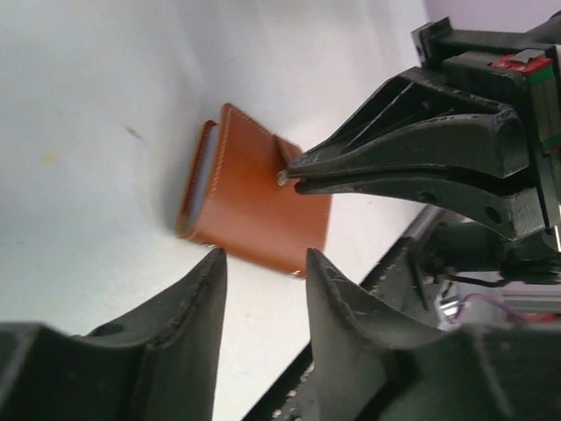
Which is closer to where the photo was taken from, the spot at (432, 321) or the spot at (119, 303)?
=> spot at (119, 303)
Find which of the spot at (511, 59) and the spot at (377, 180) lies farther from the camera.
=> spot at (377, 180)
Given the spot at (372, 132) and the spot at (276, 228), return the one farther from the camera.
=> spot at (276, 228)
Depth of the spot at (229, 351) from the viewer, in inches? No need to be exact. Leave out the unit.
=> 8
